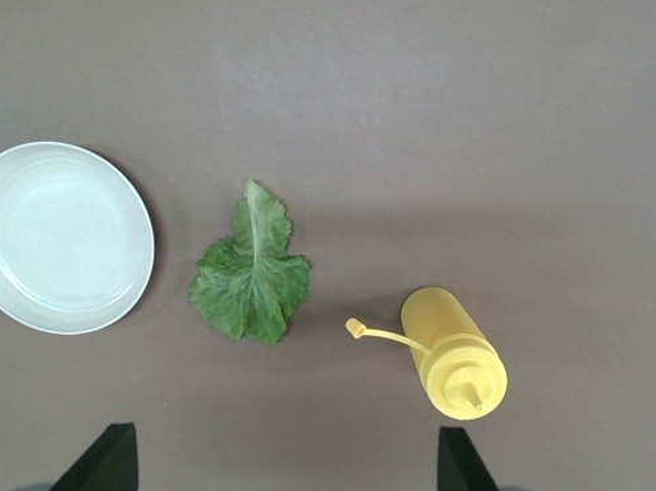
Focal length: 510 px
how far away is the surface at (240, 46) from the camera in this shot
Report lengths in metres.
0.500 m.
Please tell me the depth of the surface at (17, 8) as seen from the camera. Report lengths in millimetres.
497 mm.
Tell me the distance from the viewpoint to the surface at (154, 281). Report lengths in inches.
21.6 in.
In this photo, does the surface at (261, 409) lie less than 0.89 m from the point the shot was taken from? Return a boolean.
True
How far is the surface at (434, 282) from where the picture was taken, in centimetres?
54.3 cm.
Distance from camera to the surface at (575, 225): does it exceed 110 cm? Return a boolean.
False
